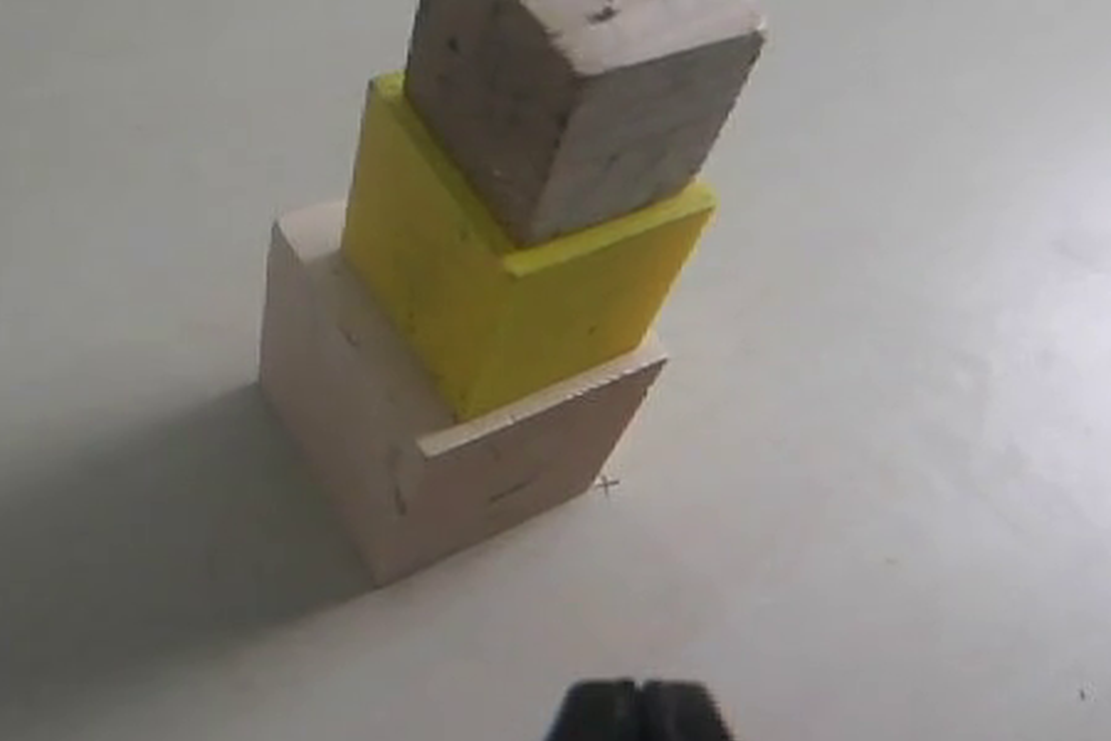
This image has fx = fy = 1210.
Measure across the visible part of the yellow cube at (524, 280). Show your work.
Real size ≈ 8.0 cm
Edges: (346, 218), (649, 324)
Size in pixels = sqrt((649 - 346)^2 + (324 - 218)^2) = 321 px
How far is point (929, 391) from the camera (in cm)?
47.1
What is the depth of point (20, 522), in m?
0.34
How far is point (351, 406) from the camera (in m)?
0.32
